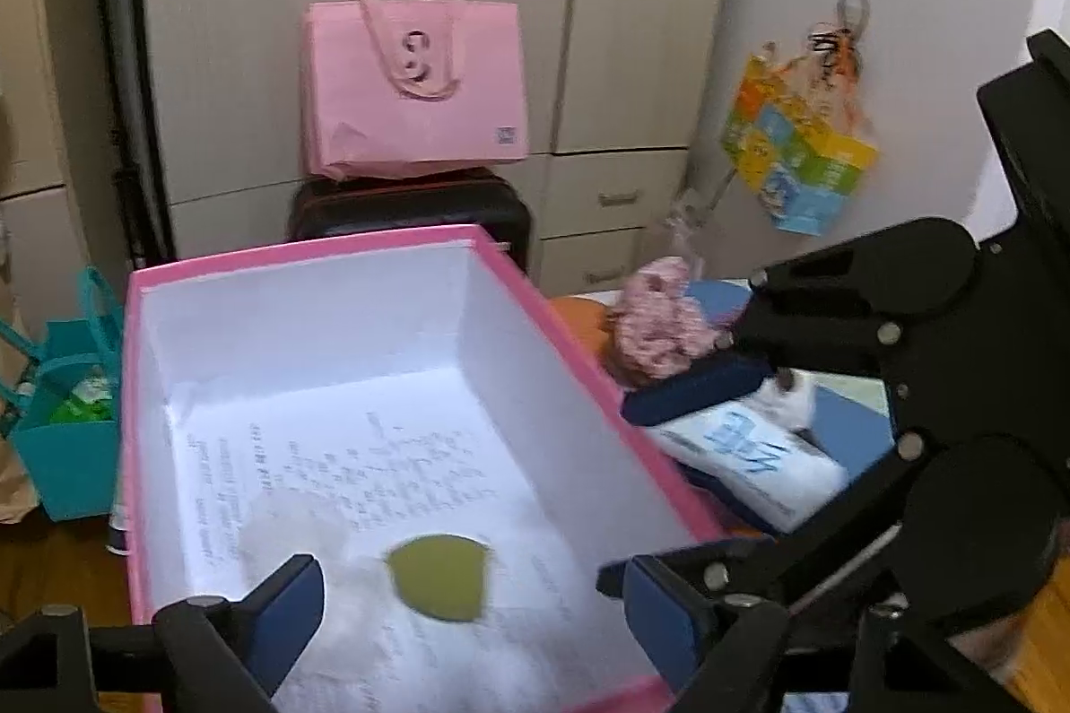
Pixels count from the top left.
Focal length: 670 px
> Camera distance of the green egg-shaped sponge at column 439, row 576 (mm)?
That's 309 mm.
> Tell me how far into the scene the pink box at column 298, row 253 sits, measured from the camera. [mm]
I'd estimate 361 mm.
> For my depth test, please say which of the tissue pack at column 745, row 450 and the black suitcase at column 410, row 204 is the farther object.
The black suitcase is deeper.
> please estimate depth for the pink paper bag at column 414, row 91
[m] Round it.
Looks like 0.88 m.
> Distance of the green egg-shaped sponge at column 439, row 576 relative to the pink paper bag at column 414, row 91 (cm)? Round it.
Estimated: 78 cm.
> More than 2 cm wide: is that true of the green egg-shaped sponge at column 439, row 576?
yes
